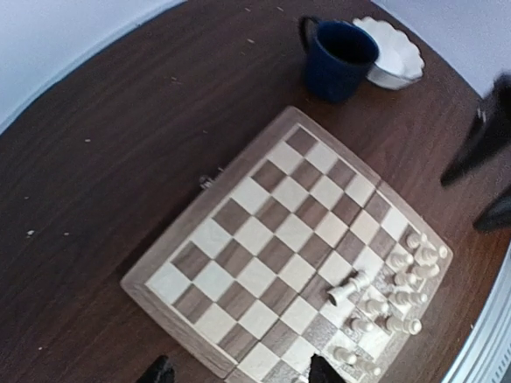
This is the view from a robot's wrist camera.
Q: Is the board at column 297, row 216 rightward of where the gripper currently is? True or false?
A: true
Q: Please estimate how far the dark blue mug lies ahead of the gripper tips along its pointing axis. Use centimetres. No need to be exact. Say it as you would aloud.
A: thirty-six centimetres
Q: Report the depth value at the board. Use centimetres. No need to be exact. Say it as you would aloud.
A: thirty-one centimetres
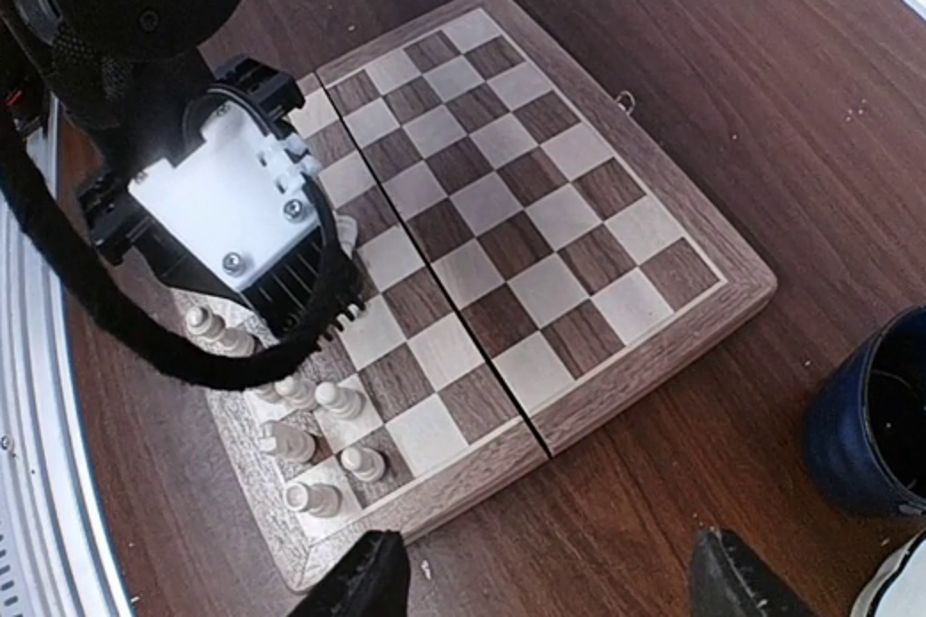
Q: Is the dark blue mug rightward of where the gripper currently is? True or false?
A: true
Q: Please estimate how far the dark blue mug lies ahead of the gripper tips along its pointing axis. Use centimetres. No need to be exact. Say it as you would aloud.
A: fourteen centimetres
